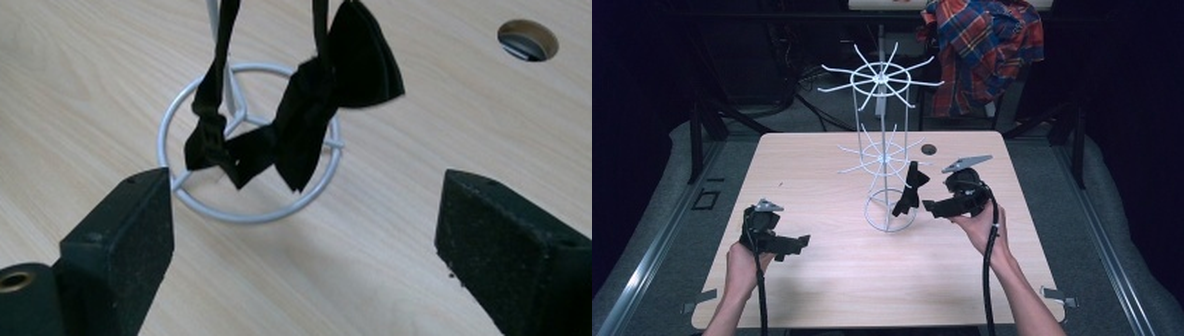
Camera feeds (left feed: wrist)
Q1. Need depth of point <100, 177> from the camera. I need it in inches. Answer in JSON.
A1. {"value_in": 10.9}

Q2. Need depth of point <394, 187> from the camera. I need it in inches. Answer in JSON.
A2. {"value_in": 11.1}

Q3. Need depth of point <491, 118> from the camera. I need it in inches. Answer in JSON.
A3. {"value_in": 12.3}

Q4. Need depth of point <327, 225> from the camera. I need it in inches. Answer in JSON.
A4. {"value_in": 10.5}

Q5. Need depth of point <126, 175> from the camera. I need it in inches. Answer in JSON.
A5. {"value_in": 11.0}

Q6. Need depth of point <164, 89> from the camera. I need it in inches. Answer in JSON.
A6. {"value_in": 12.3}

